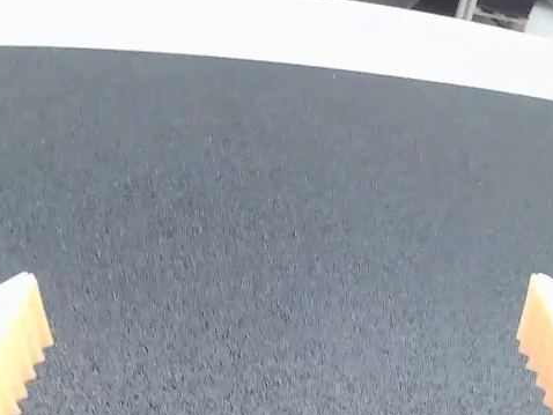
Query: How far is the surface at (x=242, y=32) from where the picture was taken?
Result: Depth: 795 millimetres.
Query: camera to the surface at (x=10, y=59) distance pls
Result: 633 millimetres.
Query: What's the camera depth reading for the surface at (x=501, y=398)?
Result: It's about 414 millimetres away.
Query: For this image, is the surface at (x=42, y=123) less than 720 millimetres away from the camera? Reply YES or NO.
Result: YES.
